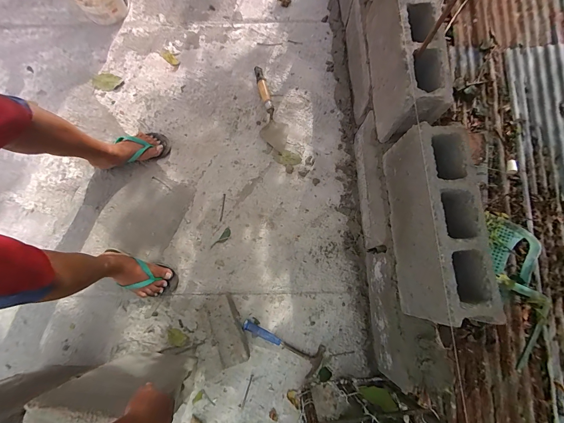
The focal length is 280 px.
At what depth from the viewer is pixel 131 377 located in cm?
67.5

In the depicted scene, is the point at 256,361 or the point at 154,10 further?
the point at 154,10

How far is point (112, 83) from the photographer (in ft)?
3.583

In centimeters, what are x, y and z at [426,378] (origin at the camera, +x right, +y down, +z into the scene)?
(33.3, 38.3, 64.1)

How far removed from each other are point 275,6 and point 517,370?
2.846 m

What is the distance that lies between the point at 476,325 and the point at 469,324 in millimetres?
43

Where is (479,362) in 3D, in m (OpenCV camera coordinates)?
(1.512, 1.156, 2.138)

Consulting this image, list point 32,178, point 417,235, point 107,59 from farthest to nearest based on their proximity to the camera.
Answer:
point 107,59, point 32,178, point 417,235

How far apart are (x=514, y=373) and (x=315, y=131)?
242.5 cm

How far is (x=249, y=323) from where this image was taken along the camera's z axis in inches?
34.93

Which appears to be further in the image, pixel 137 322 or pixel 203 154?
pixel 203 154

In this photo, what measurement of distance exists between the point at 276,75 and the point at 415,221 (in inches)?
31.84

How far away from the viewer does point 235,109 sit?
3.471 feet

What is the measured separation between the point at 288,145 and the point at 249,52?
43.0 cm

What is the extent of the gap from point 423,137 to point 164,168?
2.777 feet

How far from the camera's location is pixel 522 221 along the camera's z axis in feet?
7.389

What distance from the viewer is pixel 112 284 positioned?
2.996 feet

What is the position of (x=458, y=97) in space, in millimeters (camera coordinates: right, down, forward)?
(1486, -960, 2350)

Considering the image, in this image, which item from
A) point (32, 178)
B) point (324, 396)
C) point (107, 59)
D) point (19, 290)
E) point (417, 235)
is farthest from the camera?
point (107, 59)

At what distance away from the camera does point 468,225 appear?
1.728 feet

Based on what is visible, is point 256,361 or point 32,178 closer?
point 256,361

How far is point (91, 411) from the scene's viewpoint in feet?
1.652

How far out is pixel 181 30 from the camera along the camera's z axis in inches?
45.72
